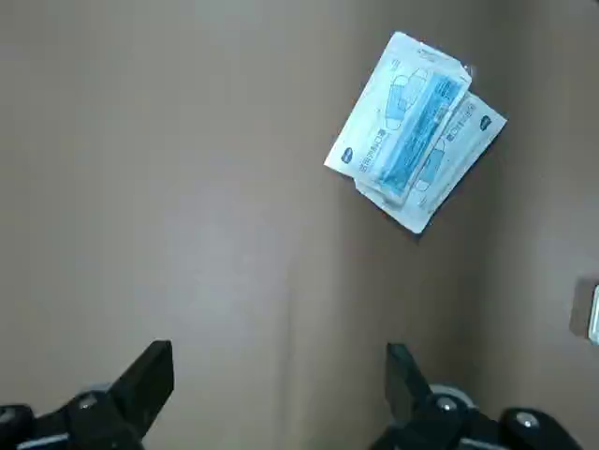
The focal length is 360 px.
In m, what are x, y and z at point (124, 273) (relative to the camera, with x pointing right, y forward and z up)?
(-0.306, 0.628, -0.075)

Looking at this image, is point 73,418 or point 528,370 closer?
point 73,418

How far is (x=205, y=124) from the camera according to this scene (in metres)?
0.60

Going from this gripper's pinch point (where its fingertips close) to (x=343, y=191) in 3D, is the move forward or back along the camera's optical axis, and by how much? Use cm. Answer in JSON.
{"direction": "forward", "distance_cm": 46.4}

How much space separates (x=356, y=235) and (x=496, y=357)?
347 mm

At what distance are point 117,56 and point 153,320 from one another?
0.45 m

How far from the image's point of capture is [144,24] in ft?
1.91

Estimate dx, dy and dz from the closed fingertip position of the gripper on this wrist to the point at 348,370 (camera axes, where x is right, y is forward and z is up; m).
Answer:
(0.094, 0.501, -0.204)

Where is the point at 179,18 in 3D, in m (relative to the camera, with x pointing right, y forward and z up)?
(-0.197, 0.583, 0.343)

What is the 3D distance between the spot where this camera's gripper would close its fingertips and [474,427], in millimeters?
83

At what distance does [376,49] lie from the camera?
594mm

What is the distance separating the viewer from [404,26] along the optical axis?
591 mm

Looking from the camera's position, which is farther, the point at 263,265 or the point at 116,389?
the point at 263,265

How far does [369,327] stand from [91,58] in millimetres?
652

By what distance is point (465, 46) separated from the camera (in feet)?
1.96

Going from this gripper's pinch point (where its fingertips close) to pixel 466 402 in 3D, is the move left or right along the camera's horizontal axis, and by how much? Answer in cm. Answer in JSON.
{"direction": "right", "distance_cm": 5.5}

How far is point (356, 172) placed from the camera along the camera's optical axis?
23.97 inches

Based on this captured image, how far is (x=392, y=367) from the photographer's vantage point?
12.9 cm

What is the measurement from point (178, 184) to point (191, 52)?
0.21 m

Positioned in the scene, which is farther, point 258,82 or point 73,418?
point 258,82

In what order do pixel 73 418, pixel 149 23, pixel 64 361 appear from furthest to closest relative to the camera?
1. pixel 64 361
2. pixel 149 23
3. pixel 73 418

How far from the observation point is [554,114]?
24.11 inches

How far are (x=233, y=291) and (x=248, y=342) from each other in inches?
3.85

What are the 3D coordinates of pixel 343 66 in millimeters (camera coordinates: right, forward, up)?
(69, 596, 270)

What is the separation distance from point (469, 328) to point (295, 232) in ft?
1.18

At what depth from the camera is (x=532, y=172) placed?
0.62 m

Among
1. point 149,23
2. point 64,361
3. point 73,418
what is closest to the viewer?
point 73,418
